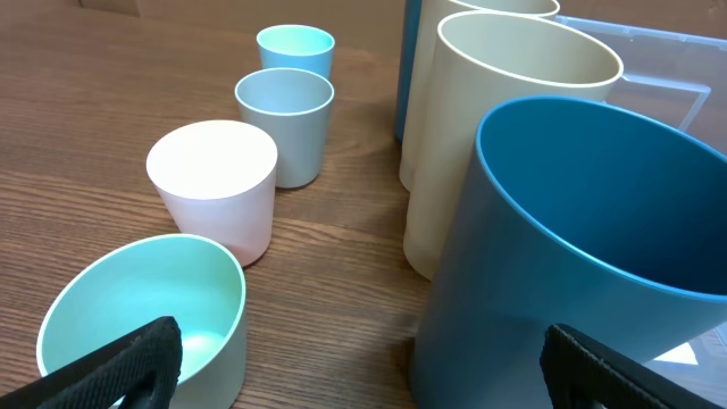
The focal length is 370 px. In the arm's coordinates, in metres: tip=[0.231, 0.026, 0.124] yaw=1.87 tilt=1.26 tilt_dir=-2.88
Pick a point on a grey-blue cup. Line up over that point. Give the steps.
Grey-blue cup: pixel (284, 96)
Spot straight below the gripper: below the image
Error right in the image ≈ -0.064 m
Error up in the image ≈ 0.257 m
Image right, in the arm's axes = (cos(yaw), sin(yaw)) = (cos(1.87), sin(1.87)) = (-0.295, 0.956)
Image up, in the arm's axes = (-sin(yaw), cos(yaw)) = (-0.956, -0.295)
Move = error right × image right + error up × image up = -0.064 × (-0.295, 0.956) + 0.257 × (-0.956, -0.295) = (-0.227, -0.137) m
Target = tip + move = (0.231, 0.026) + (-0.227, -0.137) = (0.004, -0.111) m
Length of the move = √((-0.227)² + (-0.137)²) = 0.265 m
Lined up already (within 0.02 m)? 0.265 ≥ 0.02, so no
